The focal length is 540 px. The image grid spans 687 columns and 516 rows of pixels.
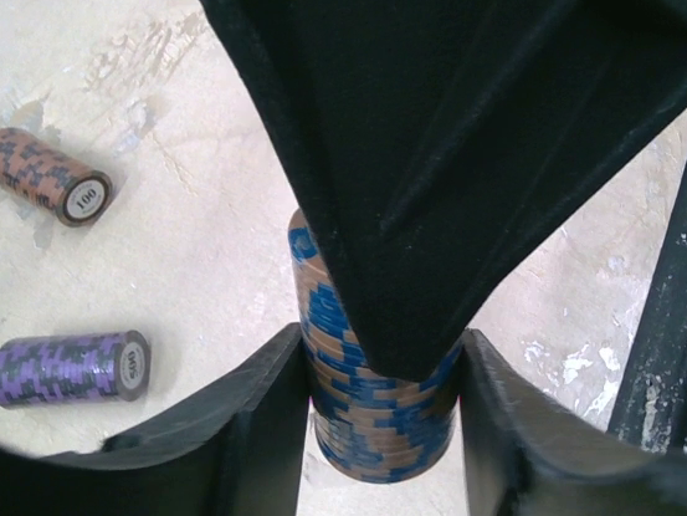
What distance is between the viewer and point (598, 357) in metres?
0.297

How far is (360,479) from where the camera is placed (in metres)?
0.139

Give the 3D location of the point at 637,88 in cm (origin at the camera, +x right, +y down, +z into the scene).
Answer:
(3.8, -2.2, 6.4)

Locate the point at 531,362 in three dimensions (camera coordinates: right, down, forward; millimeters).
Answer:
(110, 61, 302)

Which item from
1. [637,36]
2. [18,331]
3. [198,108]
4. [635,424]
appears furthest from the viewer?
[198,108]

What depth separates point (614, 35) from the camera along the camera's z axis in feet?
0.210

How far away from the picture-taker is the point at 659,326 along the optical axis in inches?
11.67

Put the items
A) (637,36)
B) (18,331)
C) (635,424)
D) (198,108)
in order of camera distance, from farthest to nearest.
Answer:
(198,108)
(18,331)
(635,424)
(637,36)

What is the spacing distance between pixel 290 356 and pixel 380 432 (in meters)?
0.029

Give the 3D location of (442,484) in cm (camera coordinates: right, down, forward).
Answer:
(5.5, 12.4, 29.1)

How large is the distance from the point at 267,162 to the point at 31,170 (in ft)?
0.452

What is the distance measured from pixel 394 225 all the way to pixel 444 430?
7.4 centimetres

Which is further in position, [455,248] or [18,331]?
[18,331]

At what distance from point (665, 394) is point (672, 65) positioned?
28.5 centimetres

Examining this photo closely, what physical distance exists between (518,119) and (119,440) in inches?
2.77

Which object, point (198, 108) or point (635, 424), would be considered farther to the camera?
point (198, 108)

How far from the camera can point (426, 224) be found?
0.267 feet

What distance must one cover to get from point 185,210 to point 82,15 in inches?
7.57

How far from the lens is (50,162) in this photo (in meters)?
0.346

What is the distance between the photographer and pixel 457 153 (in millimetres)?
74

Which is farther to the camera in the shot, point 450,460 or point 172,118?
point 172,118

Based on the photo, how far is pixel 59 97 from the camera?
41.0 centimetres

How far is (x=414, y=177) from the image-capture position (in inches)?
3.06
